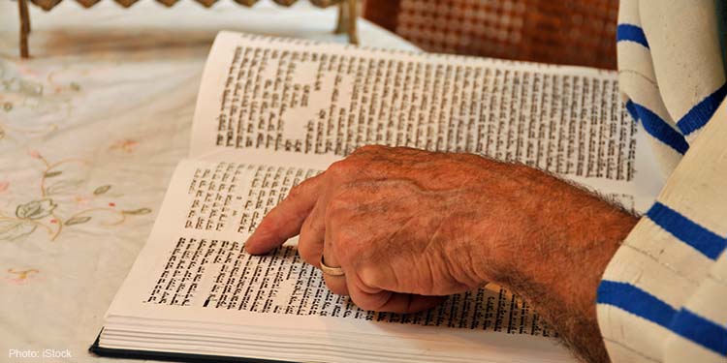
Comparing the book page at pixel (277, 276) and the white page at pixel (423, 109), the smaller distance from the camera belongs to the book page.
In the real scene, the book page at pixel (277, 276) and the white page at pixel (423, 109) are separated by 19.7 centimetres, point to point.
